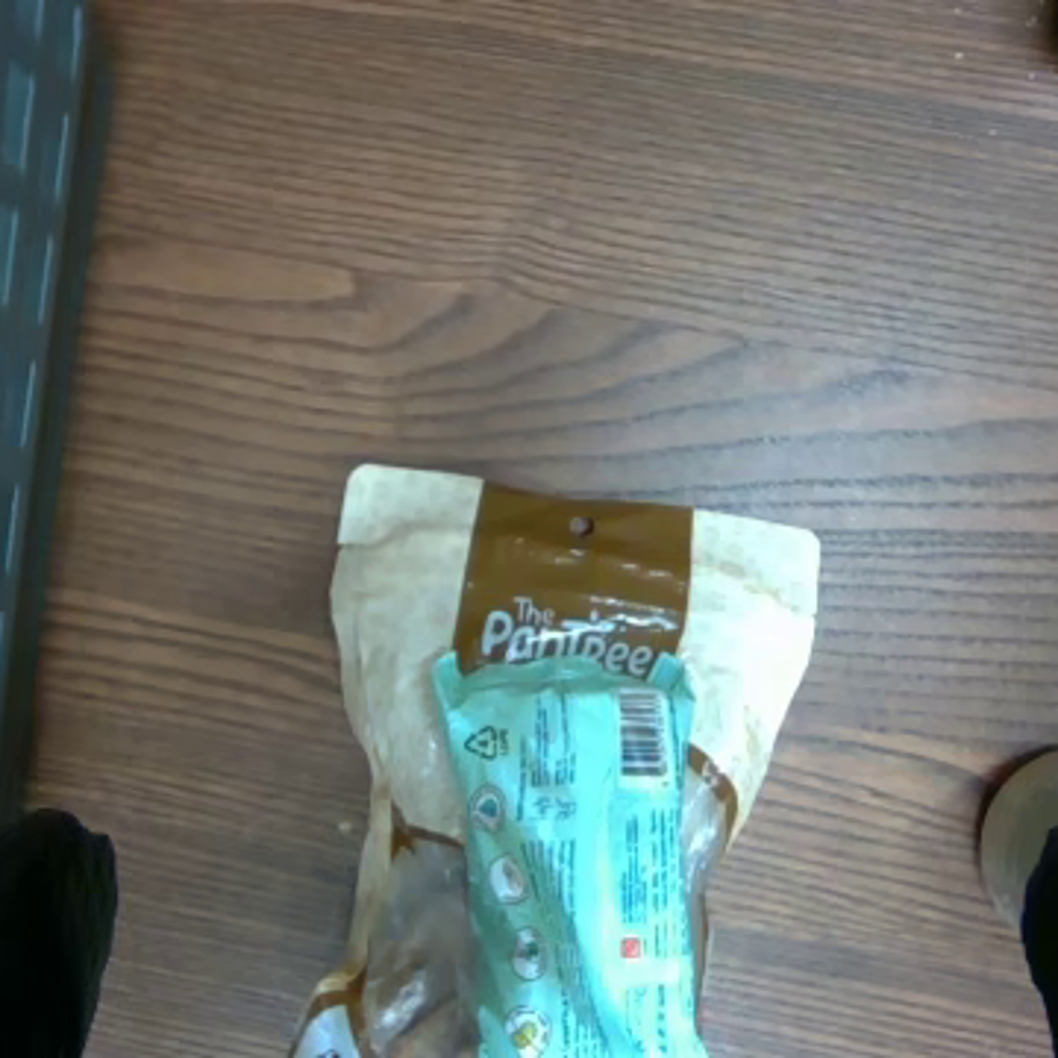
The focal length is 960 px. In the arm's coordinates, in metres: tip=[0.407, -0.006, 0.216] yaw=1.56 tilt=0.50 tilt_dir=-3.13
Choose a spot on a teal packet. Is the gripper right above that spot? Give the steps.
Teal packet: pixel (565, 730)
Spot straight below the gripper: (559, 673)
Offset right in the picture ~ 0.002 m
Offset up in the picture ~ -0.015 m
Picture right, in the arm's axes = (cos(yaw), sin(yaw)) = (cos(1.56), sin(1.56)) = (0.011, 1.000)
Picture up, in the arm's axes = (-sin(yaw), cos(yaw)) = (-1.000, 0.011)
Move = offset right * picture right + offset up * picture up = 0.002 * (0.011, 1.000) + (-0.015) * (-1.000, 0.011) = (0.015, 0.002) m
Target = tip + move = (0.407, -0.006) + (0.015, 0.002) = (0.422, -0.004) m
Length of the move = sqrt(0.015**2 + 0.002**2) = 0.015 m
Lined up (within 0.02 m)? 0.015 < 0.02, so yes
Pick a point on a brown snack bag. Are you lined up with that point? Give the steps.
Brown snack bag: pixel (501, 574)
Spot straight below the gripper: (559, 673)
Offset right in the picture ~ -0.018 m
Offset up in the picture ~ 0.028 m
Picture right, in the arm's axes = (cos(yaw), sin(yaw)) = (cos(1.56), sin(1.56)) = (0.011, 1.000)
Picture up, in the arm's axes = (-sin(yaw), cos(yaw)) = (-1.000, 0.011)
Move = offset right * picture right + offset up * picture up = -0.018 * (0.011, 1.000) + 0.028 * (-1.000, 0.011) = (-0.028, -0.018) m
Target = tip + move = (0.407, -0.006) + (-0.028, -0.018) = (0.379, -0.024) m
Length of the move = sqrt((-0.028)**2 + (-0.018)**2) = 0.033 m
Lined up (within 0.02 m)? 0.033 >= 0.02, so no
